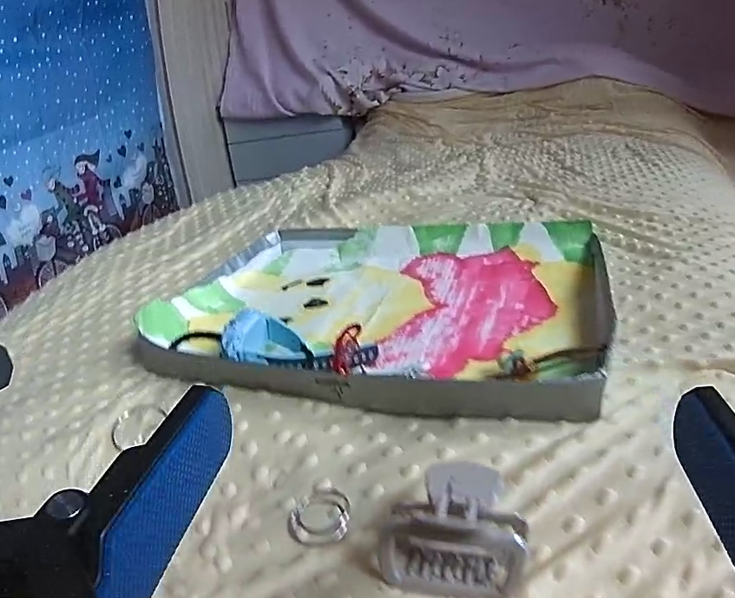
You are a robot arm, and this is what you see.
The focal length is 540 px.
Question: Quick one: the point at (725, 471) or the point at (488, 41), which is farther out from the camera?
Answer: The point at (488, 41) lies farther out.

Question: Need the closer of the point at (604, 291) and the point at (443, 110) to the camera.
Answer: I'd say the point at (604, 291).

Question: Need depth of the point at (495, 263) from the camera. [meters]
Answer: The depth is 0.488m.

Question: How much farther off is the point at (473, 295) than the point at (645, 412)? [meters]
Answer: Looks like 0.182m.

